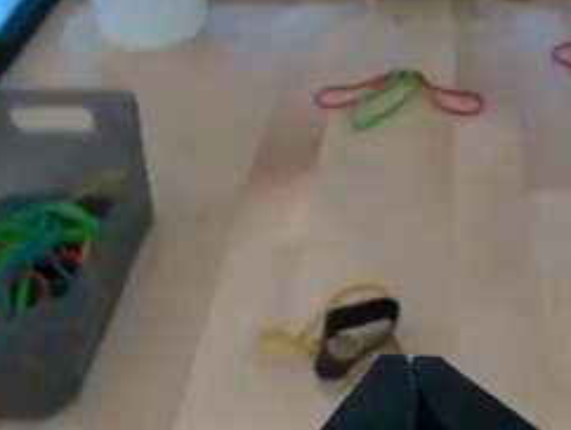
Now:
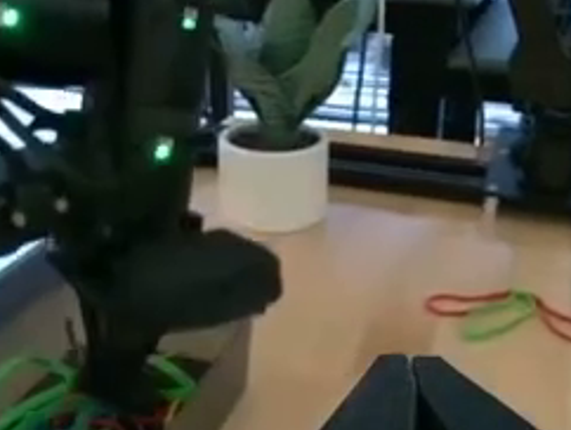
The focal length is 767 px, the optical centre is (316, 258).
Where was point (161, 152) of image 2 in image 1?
moved
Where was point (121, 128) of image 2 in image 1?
moved
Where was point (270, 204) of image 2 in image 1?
[148, 22]
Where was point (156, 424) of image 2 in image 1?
[75, 268]
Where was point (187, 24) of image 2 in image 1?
moved
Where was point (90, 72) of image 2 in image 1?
moved
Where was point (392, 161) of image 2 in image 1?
out of view
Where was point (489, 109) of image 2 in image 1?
out of view
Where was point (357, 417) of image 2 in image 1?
on the gripper
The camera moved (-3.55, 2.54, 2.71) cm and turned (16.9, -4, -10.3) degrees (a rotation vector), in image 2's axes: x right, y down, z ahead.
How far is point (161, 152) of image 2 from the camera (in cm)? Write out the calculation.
Match in image 1: it moved, so can't triangulate
Depth ≈ 34.0 cm
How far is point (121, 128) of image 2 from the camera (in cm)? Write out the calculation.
Match in image 1: it moved, so can't triangulate
Depth ≈ 33.2 cm
